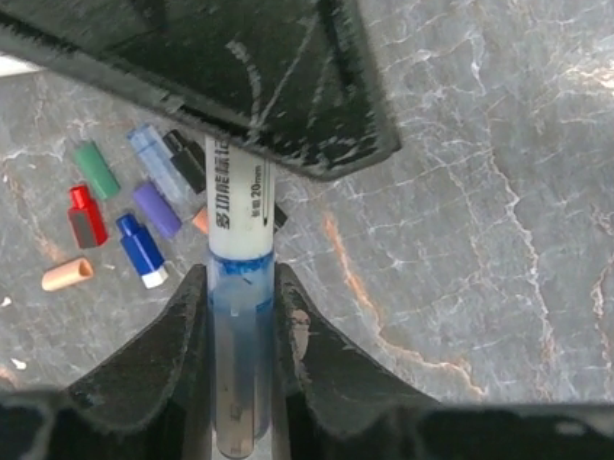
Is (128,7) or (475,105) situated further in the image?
(475,105)

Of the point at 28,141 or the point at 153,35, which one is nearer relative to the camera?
the point at 153,35

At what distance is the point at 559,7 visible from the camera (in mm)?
254

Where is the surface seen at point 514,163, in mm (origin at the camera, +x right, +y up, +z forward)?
(90, 30, 283)

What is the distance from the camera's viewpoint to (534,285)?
11.96 inches

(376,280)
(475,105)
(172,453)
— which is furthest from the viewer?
(376,280)

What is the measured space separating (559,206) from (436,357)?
0.324ft

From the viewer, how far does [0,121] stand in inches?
13.06

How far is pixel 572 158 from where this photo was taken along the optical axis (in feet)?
0.909

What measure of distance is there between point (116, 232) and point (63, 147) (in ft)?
0.182

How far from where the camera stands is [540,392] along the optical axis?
326 mm

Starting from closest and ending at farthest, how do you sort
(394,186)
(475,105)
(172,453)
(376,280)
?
(172,453) < (475,105) < (394,186) < (376,280)

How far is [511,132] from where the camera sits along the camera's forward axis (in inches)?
10.93

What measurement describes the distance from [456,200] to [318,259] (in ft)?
0.243

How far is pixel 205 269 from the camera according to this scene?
0.133 m

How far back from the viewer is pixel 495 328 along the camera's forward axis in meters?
0.317

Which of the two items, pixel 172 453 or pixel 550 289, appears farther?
pixel 550 289

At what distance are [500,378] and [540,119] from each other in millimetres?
133

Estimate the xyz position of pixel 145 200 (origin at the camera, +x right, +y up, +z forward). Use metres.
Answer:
(-0.085, 0.015, 0.322)

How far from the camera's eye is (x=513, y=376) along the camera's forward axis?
0.325 meters

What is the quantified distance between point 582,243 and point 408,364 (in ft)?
0.346

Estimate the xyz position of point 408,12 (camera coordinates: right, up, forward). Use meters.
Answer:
(0.043, 0.092, 0.266)

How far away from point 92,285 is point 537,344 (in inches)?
9.58
